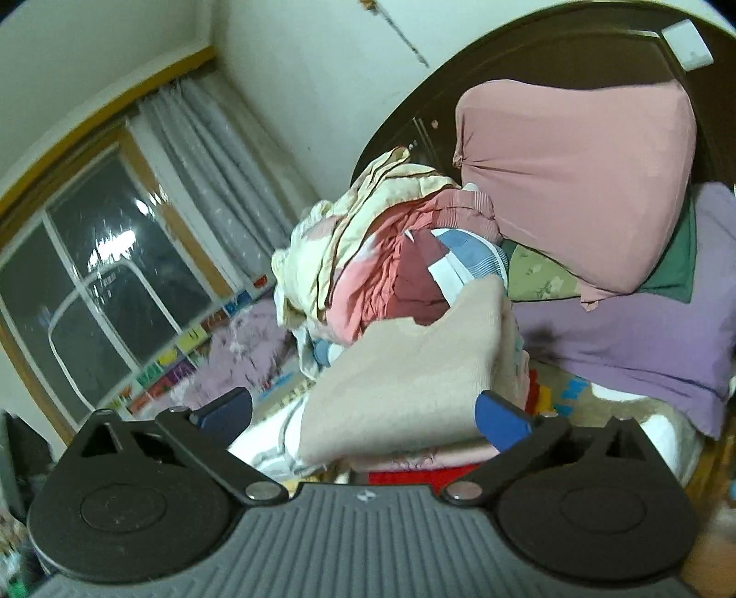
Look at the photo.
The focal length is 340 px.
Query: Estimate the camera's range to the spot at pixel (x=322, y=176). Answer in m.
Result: Measured from the camera, the spot at pixel (x=322, y=176) is 1.676 m away.
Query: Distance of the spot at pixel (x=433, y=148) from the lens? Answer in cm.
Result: Relative to the camera, the spot at pixel (x=433, y=148) sits at a depth of 87.1 cm.
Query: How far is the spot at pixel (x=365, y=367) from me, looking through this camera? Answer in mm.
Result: The range from the camera to the spot at pixel (x=365, y=367) is 366 mm.
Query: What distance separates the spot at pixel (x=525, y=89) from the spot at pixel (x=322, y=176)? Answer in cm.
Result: Measured point to point, the spot at pixel (x=525, y=89) and the spot at pixel (x=322, y=176) are 132.8 cm apart.
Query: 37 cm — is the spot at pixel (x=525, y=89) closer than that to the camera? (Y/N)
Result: N
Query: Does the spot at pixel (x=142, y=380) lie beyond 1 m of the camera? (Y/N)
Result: Y
